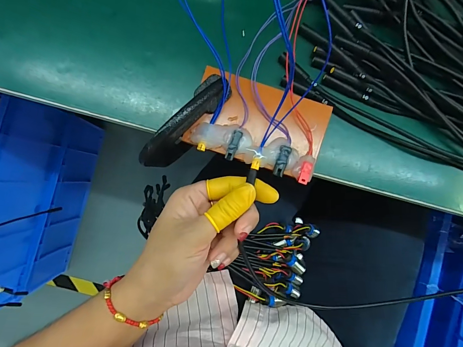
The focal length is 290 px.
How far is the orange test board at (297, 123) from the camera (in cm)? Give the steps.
Endpoints: (201, 80), (328, 124)
Actual size ≈ 11.6 cm
Apparent size = √((328 - 201)² + (124 - 80)²) = 134 px
Depth = focal length · actual size / apparent size = 290 · 11.6 / 134 = 25.1 cm
